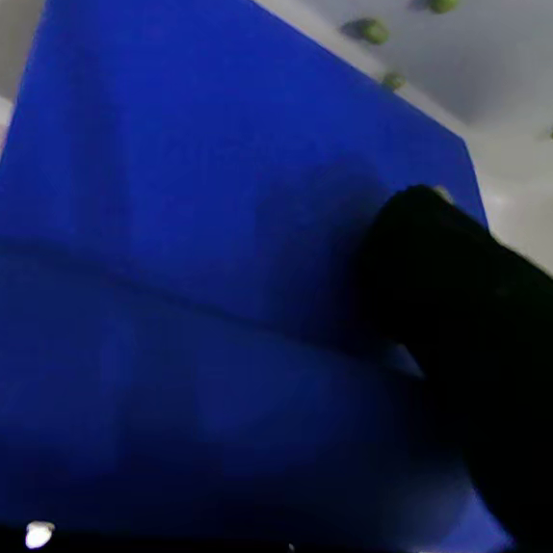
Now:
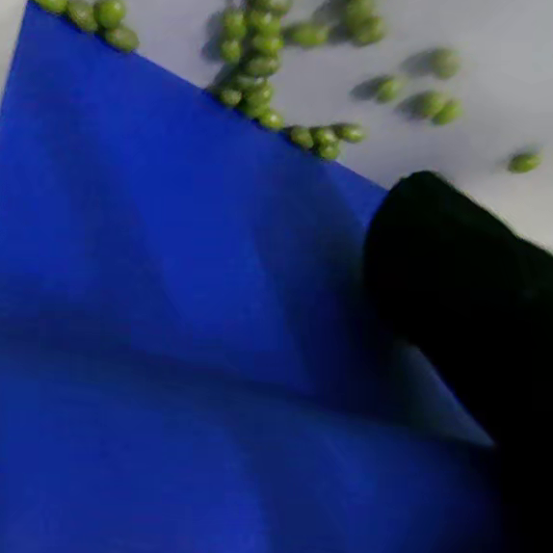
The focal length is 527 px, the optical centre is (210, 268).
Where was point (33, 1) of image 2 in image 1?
out of view
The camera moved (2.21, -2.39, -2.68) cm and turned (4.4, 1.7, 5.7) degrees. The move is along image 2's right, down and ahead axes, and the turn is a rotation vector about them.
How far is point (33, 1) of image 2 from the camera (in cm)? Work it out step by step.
Match in image 1: out of view, so can't triangulate
Depth by eye ≈ 9.6 cm
